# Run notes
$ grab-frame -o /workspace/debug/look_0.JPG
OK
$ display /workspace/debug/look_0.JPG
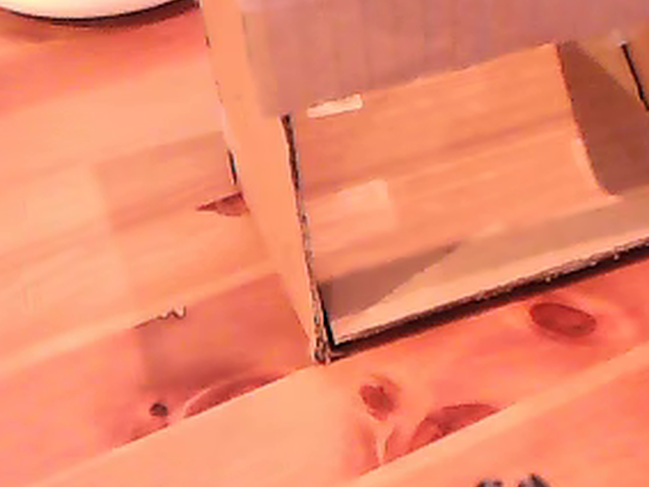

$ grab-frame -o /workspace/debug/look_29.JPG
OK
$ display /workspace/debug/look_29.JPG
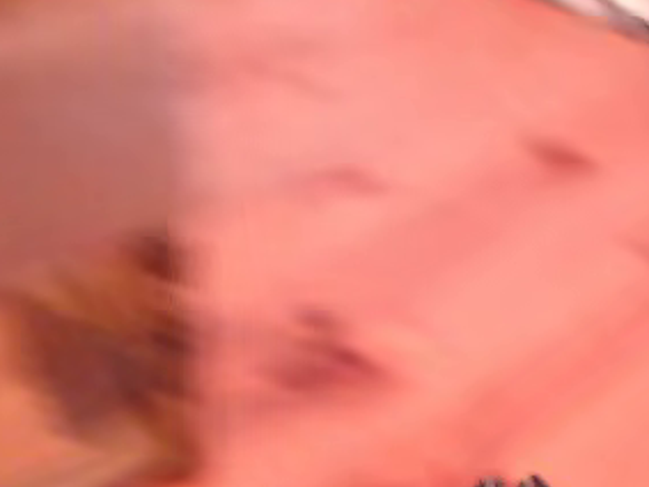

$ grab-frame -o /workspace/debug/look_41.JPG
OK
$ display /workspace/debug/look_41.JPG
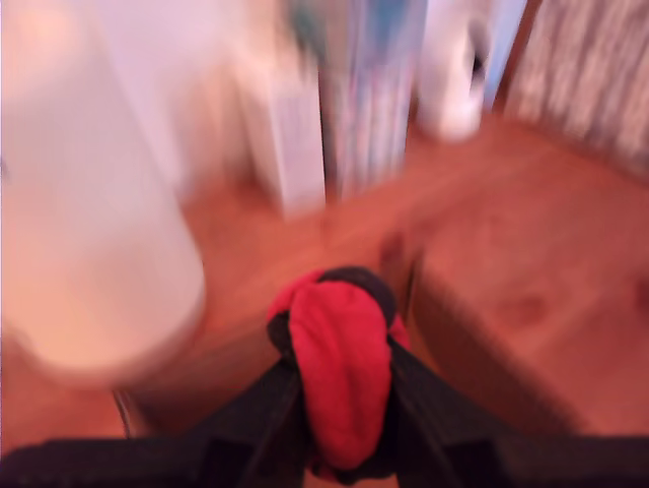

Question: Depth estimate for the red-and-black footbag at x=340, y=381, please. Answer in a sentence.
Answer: I'd estimate 89 mm.

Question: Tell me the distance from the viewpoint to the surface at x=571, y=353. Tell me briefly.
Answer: Depth: 391 mm.

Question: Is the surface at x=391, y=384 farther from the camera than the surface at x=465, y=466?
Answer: yes

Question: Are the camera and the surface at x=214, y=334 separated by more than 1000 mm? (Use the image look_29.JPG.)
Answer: no

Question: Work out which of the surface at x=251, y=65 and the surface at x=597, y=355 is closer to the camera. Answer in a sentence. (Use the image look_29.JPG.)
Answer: The nearer one is the surface at x=597, y=355.

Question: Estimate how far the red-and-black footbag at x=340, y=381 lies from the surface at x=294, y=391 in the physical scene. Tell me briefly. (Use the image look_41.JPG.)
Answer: Close to 12 mm.

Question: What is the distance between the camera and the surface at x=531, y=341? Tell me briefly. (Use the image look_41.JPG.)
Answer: Approximately 402 mm.

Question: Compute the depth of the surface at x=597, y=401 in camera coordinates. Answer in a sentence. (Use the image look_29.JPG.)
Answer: I'd estimate 375 mm.

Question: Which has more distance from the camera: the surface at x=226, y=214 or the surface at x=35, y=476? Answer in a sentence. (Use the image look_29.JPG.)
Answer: The farther one is the surface at x=226, y=214.

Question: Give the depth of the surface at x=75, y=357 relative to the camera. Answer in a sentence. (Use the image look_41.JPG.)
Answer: The surface at x=75, y=357 sits about 341 mm away.

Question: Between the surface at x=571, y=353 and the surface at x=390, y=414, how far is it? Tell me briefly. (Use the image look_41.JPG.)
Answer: Just about 350 mm.

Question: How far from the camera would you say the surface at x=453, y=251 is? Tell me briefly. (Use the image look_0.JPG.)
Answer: 351 mm, roughly.

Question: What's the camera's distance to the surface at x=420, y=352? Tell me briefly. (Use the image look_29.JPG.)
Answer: Maybe 398 mm.

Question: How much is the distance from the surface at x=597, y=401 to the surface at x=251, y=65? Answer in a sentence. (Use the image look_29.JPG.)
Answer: It's about 309 mm.

